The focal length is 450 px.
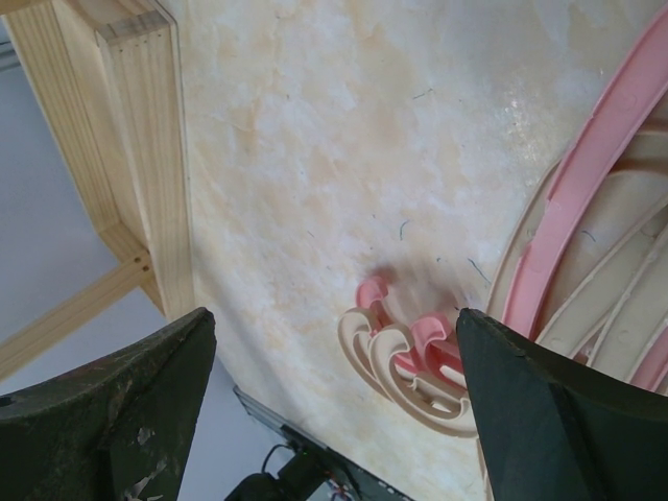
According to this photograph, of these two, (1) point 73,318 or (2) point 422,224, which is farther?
(1) point 73,318

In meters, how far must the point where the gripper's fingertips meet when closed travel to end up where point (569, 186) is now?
0.099

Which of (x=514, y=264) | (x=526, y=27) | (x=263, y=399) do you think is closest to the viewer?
(x=526, y=27)

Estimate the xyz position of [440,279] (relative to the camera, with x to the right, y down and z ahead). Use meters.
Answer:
(0.064, 0.017, 0.267)

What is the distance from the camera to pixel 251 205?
40.6 centimetres

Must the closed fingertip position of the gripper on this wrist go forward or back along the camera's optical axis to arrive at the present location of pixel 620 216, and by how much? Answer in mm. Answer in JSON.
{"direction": "forward", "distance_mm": 19}

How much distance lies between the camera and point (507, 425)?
0.104 metres

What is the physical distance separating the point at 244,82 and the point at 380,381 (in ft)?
0.711

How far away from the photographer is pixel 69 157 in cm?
64.9

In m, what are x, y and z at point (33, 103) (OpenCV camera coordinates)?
(-0.508, -0.248, 0.777)

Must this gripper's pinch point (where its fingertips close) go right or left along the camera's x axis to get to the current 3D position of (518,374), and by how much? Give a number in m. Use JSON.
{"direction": "right", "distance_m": 0.039}

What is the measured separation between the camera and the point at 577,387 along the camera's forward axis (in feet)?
0.265

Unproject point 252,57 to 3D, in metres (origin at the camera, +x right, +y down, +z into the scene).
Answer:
(-0.051, -0.121, 0.287)

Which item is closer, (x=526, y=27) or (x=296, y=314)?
(x=526, y=27)

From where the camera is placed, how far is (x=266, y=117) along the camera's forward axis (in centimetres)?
31.0

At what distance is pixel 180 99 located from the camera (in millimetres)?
390

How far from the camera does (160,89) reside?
14.35 inches

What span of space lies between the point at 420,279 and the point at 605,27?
171mm

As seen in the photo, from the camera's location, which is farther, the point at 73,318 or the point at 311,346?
the point at 73,318

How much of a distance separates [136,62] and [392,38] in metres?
0.219

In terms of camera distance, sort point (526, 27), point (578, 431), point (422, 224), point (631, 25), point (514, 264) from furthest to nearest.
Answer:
point (422, 224)
point (514, 264)
point (526, 27)
point (631, 25)
point (578, 431)

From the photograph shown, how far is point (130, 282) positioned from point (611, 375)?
761mm

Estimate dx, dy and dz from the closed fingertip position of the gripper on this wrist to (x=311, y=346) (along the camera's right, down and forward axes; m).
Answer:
(-0.026, 0.082, 0.340)

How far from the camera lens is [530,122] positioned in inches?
6.86

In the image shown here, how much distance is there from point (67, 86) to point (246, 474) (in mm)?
836

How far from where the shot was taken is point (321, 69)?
0.245 m

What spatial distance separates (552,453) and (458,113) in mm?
152
